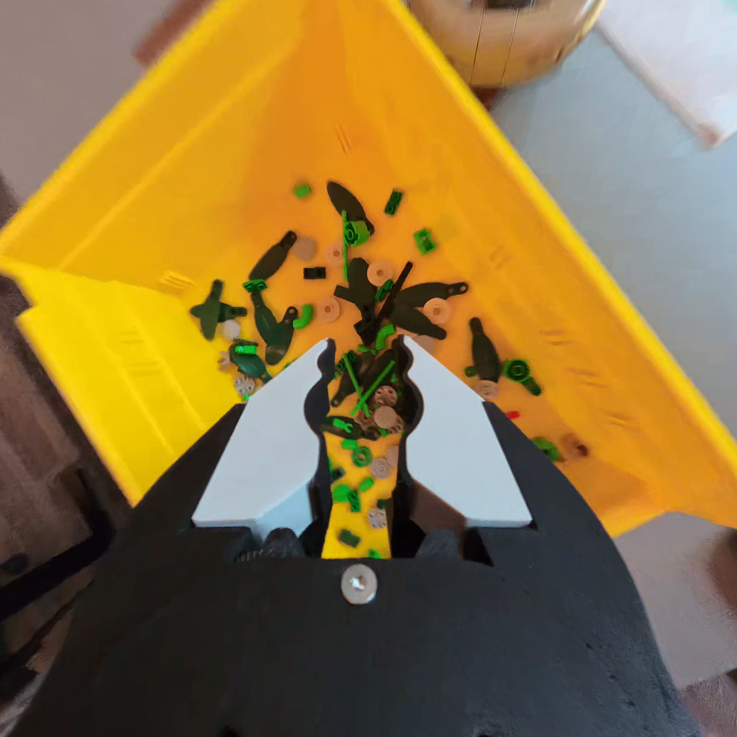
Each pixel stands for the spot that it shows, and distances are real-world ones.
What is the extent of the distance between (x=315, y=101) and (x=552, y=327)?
7.02 inches

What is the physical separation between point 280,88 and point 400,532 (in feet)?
0.887

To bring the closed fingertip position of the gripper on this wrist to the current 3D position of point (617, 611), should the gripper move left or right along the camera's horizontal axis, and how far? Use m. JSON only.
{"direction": "right", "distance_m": 0.041}

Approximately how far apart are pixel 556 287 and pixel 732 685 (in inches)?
44.02

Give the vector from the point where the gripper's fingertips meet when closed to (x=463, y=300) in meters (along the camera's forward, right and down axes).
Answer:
(0.055, 0.064, -0.031)

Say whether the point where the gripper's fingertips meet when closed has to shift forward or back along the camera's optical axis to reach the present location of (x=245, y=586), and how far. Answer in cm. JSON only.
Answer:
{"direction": "back", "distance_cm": 10.3}

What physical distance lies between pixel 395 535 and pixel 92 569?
155.8 cm

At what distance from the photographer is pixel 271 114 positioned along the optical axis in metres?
0.168

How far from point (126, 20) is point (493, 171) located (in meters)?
0.333

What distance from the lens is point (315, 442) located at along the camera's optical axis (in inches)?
3.17

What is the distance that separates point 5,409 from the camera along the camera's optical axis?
1.212m

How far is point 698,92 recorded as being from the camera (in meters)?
0.179

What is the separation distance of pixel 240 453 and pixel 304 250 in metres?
0.180

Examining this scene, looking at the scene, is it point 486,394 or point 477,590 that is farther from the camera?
point 486,394

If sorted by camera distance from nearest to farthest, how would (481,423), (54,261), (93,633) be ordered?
(93,633)
(481,423)
(54,261)

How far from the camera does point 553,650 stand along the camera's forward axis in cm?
4.3

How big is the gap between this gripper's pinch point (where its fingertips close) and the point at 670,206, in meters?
0.203

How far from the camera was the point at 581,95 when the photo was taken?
191 millimetres

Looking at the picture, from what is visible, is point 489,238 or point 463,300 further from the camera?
point 463,300

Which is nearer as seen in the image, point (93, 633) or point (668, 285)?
point (93, 633)

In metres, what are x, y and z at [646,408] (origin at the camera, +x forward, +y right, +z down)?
(0.122, 0.109, 0.016)

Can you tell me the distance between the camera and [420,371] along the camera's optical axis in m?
0.108

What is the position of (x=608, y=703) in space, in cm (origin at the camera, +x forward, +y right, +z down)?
(3.9, 3.0, 4.2)

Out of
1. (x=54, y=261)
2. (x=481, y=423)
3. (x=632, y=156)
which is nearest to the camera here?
(x=481, y=423)

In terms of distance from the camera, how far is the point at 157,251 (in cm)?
20.2

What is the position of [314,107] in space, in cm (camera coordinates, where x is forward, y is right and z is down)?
(17.8, -3.1, -15.0)

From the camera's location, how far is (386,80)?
142 millimetres
